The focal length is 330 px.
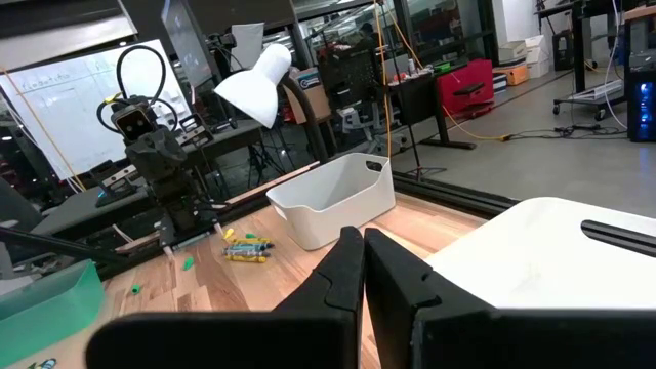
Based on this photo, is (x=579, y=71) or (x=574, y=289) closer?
(x=574, y=289)

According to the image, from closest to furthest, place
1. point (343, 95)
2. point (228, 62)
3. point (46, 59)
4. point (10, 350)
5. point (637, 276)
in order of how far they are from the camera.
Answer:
point (637, 276) < point (10, 350) < point (228, 62) < point (343, 95) < point (46, 59)

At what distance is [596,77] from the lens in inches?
137.35

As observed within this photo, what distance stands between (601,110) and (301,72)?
2.593 metres

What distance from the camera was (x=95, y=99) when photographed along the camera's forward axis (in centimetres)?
275.2

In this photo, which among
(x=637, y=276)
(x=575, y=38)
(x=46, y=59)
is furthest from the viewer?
(x=575, y=38)

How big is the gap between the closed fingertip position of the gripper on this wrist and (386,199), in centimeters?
44.5

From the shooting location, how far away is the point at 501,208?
42.8cm

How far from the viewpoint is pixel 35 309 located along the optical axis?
46.1cm

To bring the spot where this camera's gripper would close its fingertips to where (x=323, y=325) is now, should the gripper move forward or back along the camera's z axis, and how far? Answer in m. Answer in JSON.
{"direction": "back", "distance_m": 0.075}

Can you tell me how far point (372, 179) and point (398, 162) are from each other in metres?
2.751

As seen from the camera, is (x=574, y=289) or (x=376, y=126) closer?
(x=574, y=289)

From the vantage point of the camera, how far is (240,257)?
22.07 inches

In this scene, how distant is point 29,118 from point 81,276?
9.374 ft

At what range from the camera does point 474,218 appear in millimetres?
457

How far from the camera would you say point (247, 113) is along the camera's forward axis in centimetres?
61.5

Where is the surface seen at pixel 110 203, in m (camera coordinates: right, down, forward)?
(-0.682, 0.057, 1.002)

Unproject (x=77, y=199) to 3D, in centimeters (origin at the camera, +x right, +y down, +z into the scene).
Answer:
(-98.2, 5.6, 125.5)

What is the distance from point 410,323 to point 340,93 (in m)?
2.420

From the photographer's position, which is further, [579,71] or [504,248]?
[579,71]

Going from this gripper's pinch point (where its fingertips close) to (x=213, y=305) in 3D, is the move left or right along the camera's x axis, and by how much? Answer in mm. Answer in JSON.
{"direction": "left", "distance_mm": 174}

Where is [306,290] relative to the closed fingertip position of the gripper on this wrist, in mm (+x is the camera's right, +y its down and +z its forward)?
(-16, 2, -45)

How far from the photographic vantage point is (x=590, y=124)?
2772 mm

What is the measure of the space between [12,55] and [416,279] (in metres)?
3.810

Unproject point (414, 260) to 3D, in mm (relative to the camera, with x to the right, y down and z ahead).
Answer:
(19, 18, 79)

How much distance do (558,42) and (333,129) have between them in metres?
4.440

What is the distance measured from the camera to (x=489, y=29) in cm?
490.4
